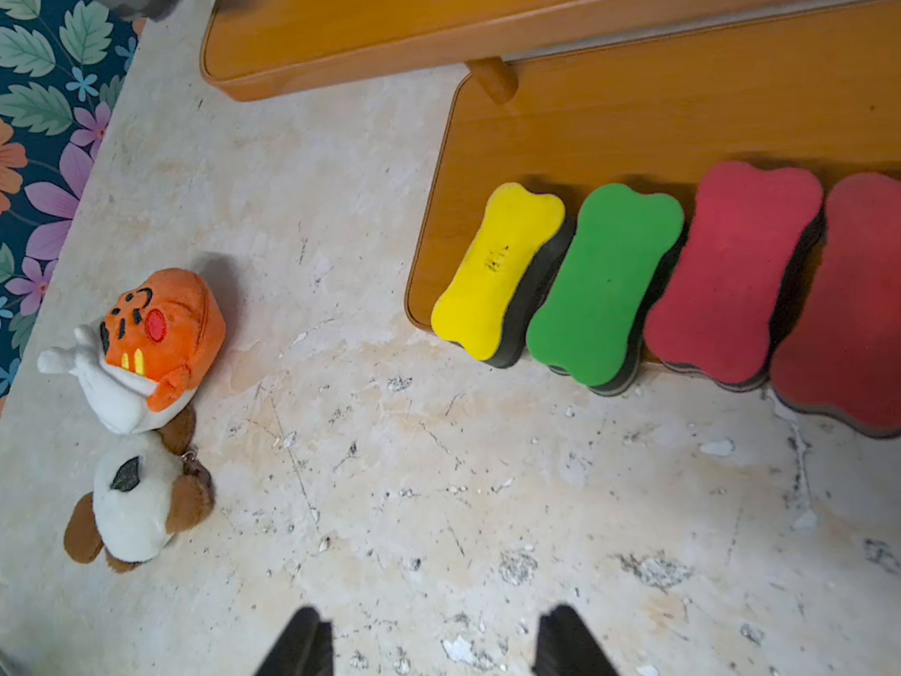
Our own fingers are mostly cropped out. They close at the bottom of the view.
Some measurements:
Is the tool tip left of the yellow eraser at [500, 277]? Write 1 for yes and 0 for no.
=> 1
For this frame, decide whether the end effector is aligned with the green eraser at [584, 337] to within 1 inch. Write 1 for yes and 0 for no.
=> 0
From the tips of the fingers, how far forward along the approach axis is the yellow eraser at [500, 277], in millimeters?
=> I'd say 153 millimeters.
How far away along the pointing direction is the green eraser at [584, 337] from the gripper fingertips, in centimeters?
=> 12 centimeters forward.
